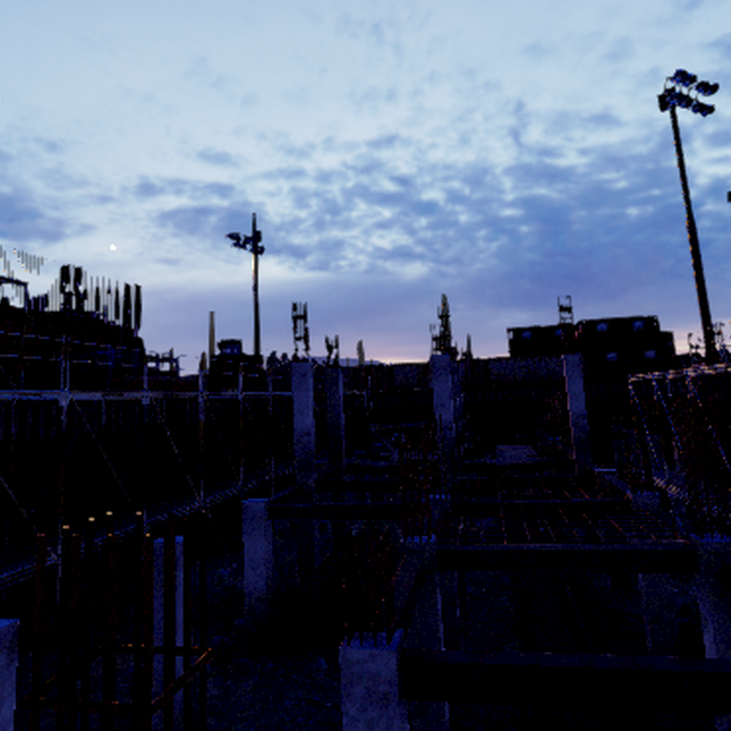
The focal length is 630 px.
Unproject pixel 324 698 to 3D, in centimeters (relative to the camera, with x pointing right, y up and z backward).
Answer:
(-94, -714, -1504)

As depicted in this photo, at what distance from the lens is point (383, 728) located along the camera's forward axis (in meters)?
7.08

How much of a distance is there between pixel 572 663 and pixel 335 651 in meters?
11.4

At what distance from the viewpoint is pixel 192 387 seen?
96.5ft

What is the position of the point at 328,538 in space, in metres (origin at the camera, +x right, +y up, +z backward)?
(-1.79, -7.75, -30.77)

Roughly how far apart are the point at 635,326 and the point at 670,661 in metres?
51.1

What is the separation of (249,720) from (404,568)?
6.31 metres

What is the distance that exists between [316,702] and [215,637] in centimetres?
524

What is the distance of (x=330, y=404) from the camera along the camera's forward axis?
2782cm

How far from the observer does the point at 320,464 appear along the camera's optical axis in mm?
36191

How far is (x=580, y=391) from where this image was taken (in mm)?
25987

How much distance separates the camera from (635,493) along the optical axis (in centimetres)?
1618

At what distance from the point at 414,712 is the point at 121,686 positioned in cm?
727

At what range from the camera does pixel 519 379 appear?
52872 millimetres

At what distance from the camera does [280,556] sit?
2737cm

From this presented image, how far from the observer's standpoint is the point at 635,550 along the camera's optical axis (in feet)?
38.2

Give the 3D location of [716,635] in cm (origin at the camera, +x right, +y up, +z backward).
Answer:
(565, -422, -1114)
